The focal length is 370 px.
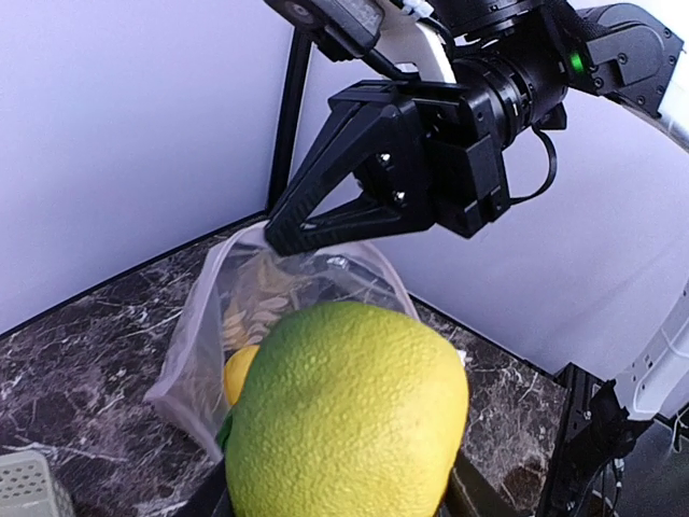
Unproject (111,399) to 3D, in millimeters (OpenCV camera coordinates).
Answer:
(-276, 171, 375)

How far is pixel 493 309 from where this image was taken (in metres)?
0.658

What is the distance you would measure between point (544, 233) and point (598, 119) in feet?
0.697

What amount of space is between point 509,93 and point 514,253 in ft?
1.621

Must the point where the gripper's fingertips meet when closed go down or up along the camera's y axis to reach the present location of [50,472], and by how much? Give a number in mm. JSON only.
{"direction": "down", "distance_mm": 137}

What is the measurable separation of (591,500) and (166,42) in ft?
2.963

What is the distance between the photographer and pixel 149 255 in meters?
0.618

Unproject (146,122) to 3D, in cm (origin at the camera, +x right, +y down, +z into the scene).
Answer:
(-29.2, -21.3, 49.5)

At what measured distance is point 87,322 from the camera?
45.6 centimetres

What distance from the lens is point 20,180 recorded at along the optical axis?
0.360 m

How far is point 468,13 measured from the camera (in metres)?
0.162

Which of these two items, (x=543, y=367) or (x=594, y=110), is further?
(x=543, y=367)

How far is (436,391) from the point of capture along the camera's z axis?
6.9cm

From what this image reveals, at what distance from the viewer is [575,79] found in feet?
0.557

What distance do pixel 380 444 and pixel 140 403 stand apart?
0.430 metres

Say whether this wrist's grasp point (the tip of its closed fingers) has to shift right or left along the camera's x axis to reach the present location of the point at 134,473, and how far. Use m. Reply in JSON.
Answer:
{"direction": "left", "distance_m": 0.220}

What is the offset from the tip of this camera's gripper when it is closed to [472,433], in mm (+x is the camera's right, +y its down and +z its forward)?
(183, 182, 349)

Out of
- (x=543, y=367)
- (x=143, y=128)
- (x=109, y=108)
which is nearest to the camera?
(x=109, y=108)

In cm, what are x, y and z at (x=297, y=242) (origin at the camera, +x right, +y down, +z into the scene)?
(-1.7, -0.8, 17.0)

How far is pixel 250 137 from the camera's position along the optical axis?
697 millimetres

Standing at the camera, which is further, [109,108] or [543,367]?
[543,367]

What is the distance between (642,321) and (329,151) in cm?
65.4

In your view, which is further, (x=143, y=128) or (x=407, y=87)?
(x=143, y=128)

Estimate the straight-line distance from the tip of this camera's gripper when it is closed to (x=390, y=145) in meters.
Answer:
0.121

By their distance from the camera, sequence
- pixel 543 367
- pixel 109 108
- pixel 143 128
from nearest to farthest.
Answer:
pixel 109 108 < pixel 143 128 < pixel 543 367

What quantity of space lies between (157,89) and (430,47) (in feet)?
1.623

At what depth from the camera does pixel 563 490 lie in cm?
36.0
